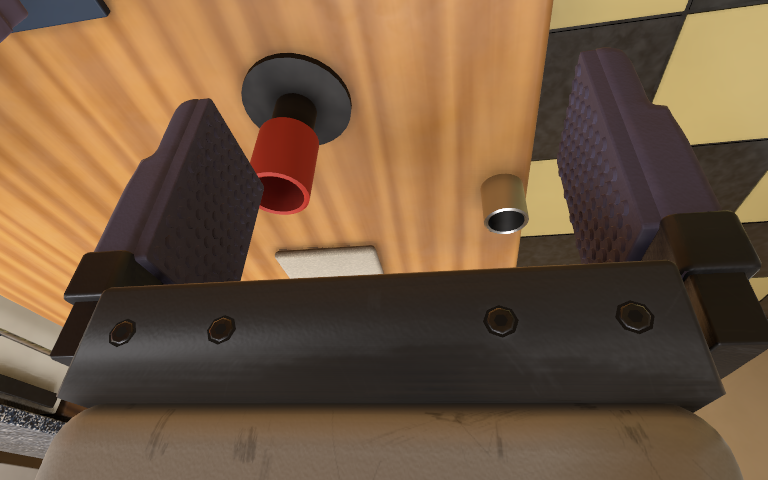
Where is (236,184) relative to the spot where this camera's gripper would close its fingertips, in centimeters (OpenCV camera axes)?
(-4.7, 1.5, 0.3)

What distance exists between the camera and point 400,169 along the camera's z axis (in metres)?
0.553

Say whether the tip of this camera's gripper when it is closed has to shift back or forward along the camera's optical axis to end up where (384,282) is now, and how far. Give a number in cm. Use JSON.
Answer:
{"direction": "back", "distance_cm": 5.8}

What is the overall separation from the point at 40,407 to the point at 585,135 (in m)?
2.056

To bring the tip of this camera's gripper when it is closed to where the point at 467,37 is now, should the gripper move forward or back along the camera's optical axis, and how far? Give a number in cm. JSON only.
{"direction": "forward", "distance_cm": 27.6}

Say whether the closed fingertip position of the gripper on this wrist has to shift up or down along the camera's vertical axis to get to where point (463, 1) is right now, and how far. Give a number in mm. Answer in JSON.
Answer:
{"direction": "up", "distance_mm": 173}

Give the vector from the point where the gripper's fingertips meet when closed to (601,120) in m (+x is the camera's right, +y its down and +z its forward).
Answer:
(0.043, 0.007, -0.035)

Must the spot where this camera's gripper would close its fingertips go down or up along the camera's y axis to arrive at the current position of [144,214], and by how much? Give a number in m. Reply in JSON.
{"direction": "down", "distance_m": 0.026}

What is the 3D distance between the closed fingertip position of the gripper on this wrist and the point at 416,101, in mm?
359

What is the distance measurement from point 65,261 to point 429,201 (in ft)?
2.183

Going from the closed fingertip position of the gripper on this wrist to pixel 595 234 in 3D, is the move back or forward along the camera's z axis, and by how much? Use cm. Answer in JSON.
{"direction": "back", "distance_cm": 2.6}

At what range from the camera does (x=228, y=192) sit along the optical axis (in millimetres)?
126

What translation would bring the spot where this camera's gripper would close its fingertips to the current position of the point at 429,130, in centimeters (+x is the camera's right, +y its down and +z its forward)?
(4.9, -9.3, 37.1)

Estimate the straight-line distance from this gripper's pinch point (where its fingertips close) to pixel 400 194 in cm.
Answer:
46.7

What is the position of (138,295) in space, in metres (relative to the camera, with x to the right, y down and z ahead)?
(-0.043, 0.010, 0.076)

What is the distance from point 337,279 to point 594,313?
0.039m

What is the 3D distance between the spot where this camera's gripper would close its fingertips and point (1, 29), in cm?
31.4

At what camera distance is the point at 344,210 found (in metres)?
0.628

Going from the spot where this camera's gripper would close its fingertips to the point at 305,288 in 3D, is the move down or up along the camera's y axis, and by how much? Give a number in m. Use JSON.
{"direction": "down", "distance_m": 0.040}

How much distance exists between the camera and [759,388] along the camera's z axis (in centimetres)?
255.1
